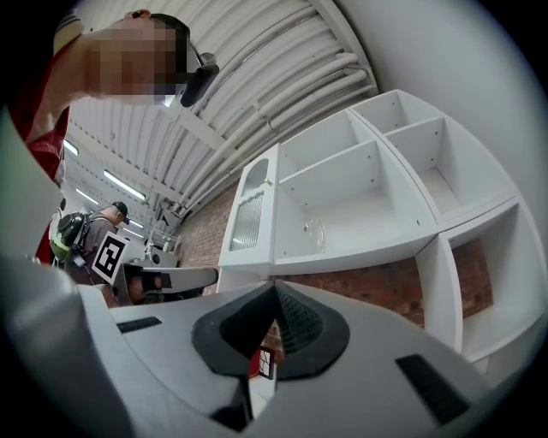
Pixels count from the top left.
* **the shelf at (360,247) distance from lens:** 24 cm
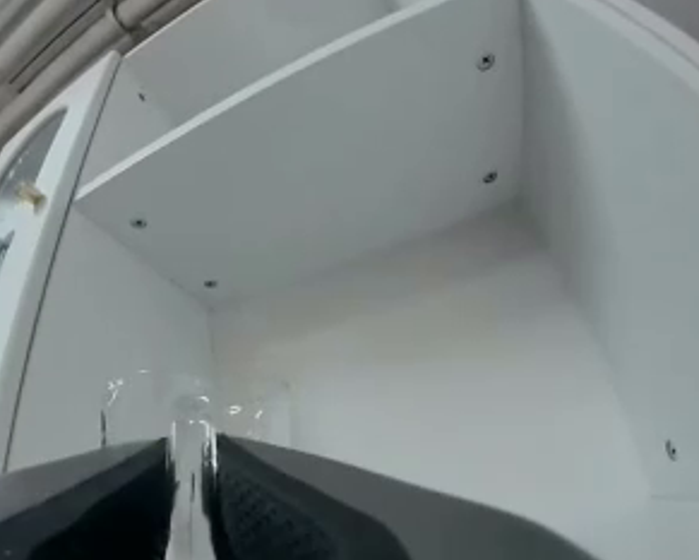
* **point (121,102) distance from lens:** 37 cm
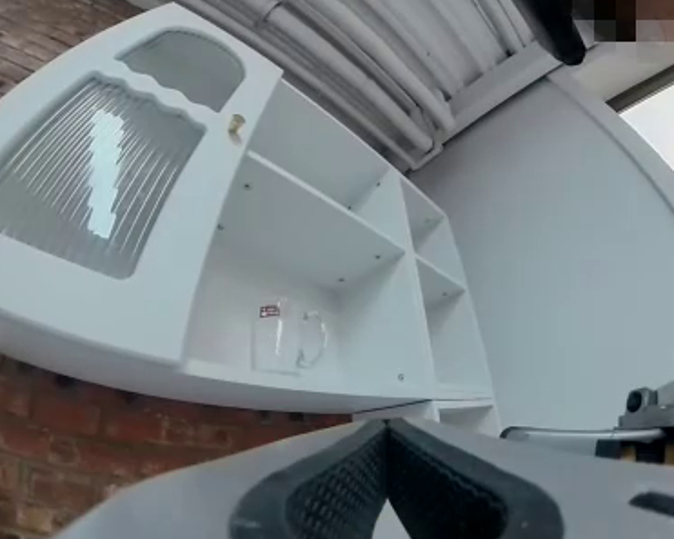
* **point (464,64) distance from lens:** 133 cm
